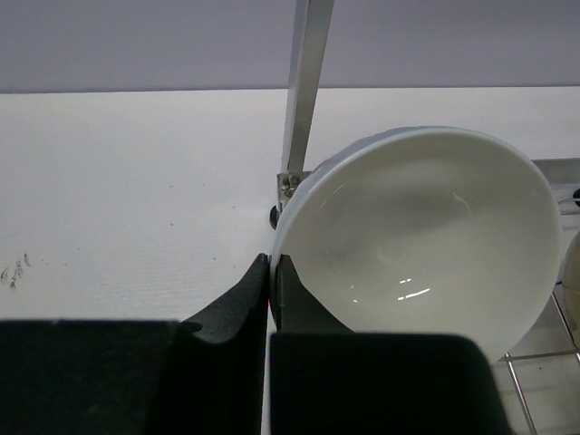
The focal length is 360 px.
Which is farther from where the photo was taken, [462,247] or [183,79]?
[183,79]

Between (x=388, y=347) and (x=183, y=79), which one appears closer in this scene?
(x=388, y=347)

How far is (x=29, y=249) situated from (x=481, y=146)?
0.951 feet

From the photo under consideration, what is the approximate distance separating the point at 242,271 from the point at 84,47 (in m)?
0.222

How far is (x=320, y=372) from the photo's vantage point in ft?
0.105

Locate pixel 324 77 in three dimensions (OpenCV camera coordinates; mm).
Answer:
(34, -134, 332)

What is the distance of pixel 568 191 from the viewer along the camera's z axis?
28.9 centimetres

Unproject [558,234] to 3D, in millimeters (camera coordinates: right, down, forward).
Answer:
(106, 6, 137)

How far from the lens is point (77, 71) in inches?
11.87

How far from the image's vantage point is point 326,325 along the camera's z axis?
8.0 cm

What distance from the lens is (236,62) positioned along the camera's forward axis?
309 mm

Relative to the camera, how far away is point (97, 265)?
0.250 m

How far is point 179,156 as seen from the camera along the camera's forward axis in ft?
0.974

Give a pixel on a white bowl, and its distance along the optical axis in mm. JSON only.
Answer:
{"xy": [426, 227], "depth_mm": 163}

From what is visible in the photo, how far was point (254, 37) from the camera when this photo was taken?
11.42 inches

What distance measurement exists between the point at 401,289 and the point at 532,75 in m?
0.316

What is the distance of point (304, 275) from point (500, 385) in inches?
6.79

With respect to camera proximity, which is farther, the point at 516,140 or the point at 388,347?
the point at 516,140
